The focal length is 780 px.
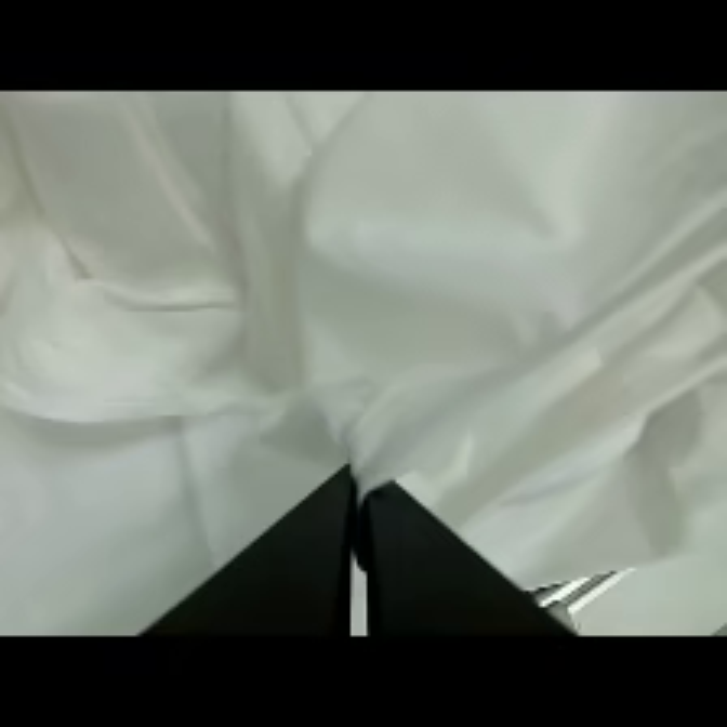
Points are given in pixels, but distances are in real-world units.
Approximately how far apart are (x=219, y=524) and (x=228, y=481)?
0.019 m

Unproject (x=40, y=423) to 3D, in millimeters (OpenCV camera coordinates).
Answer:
(-112, 18, 293)

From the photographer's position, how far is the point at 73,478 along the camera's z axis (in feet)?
0.995

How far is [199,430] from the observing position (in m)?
0.318

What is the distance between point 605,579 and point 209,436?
0.233 meters

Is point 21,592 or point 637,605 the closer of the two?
point 21,592

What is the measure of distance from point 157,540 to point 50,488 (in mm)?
49

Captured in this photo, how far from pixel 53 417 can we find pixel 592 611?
0.981 ft

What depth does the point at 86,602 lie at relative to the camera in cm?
31.6

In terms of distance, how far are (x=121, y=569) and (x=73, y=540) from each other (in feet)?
0.078

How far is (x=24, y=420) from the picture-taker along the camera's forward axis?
11.47 inches

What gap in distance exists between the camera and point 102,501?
1.015 ft

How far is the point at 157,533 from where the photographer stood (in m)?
0.321

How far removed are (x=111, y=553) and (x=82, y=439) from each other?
0.050 meters

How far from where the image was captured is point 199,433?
318mm

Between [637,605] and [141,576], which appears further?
[637,605]

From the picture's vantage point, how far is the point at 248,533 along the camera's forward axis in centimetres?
33.6

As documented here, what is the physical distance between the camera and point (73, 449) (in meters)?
0.301

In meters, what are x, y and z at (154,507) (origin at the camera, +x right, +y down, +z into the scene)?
(-0.075, 0.054, 0.318)

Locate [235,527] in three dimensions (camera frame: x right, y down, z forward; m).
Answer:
(-0.044, 0.065, 0.333)
